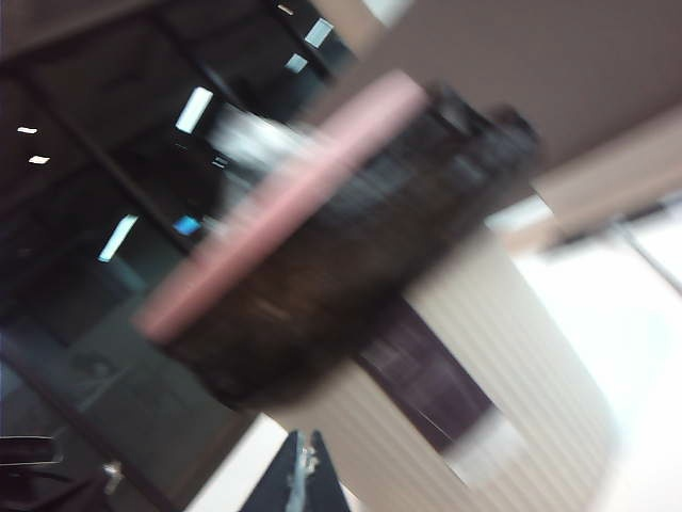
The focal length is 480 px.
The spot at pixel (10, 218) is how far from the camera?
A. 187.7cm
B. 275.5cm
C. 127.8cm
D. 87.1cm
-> B.
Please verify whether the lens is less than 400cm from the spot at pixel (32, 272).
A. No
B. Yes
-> B.
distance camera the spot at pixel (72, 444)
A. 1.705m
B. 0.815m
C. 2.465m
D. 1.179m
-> C.
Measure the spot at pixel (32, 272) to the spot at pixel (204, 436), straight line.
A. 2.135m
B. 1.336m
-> B.
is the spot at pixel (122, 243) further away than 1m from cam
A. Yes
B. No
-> A.
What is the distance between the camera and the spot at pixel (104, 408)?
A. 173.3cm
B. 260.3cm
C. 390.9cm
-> B.
